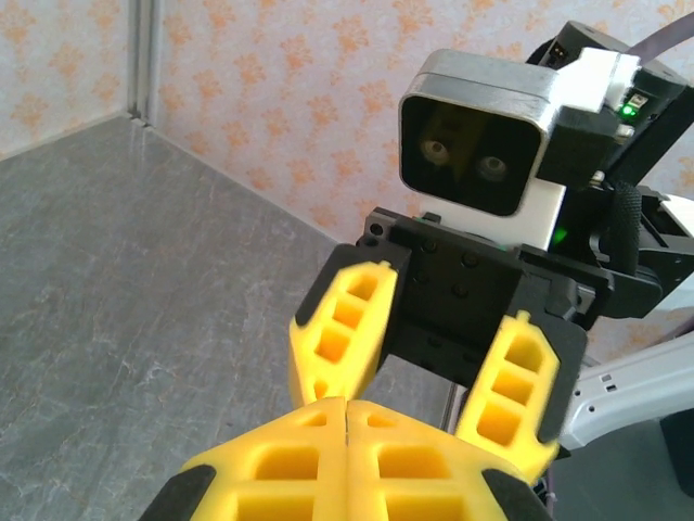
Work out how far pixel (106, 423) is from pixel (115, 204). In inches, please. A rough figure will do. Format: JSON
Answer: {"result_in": 13}
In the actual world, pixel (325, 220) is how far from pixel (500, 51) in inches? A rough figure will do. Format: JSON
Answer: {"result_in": 16}
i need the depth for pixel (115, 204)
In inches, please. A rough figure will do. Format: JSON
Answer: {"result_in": 24}
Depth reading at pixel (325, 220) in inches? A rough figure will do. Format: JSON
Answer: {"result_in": 32}
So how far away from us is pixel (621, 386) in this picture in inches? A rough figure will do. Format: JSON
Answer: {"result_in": 15}
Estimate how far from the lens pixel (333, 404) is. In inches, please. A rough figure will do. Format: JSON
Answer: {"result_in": 3}
